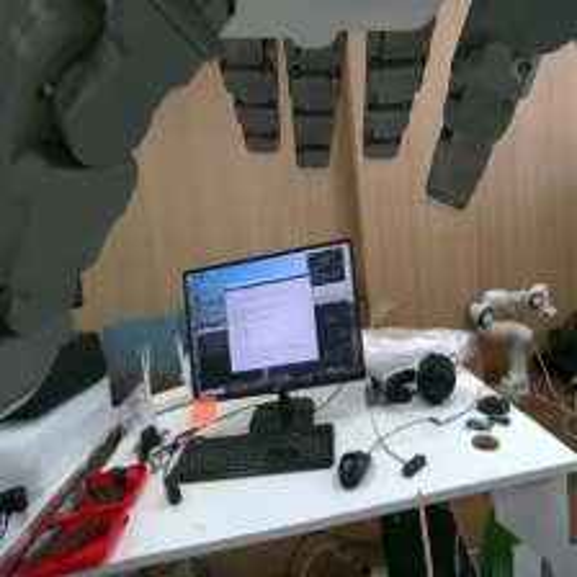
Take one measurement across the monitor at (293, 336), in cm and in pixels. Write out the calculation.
True size ≈ 52.1 cm
Edges: (191, 346), (358, 330)
Apparent size = √((358 − 191)² + (346 − 330)²) = 168 px
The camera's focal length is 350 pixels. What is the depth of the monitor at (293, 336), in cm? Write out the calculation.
Depth = focal length × true size / apparent size = 350 × 52.1 / 168 = 108.5 cm
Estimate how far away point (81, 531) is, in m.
0.778
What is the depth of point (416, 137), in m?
2.571
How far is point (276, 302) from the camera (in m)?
1.088
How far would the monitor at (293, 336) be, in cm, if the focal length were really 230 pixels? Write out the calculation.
Depth = focal length × true size / apparent size = 230 × 52.1 / 168 = 71.3 cm
